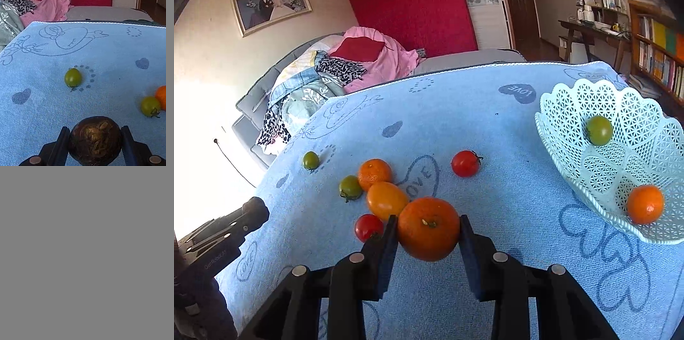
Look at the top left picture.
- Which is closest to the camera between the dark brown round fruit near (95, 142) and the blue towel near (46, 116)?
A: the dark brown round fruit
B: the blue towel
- A
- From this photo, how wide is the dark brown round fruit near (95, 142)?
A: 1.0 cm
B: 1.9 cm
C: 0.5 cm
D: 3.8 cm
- D
